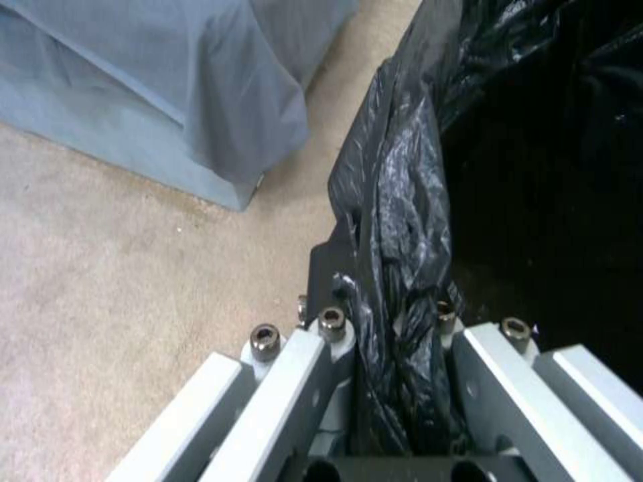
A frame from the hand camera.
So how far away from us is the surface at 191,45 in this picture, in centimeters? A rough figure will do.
33cm.
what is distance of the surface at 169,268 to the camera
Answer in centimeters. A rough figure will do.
52cm.
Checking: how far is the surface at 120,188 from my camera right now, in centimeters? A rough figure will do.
61cm.
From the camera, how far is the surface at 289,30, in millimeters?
434mm.
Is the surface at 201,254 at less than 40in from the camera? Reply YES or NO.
YES.
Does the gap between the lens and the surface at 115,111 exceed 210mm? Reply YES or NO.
YES.
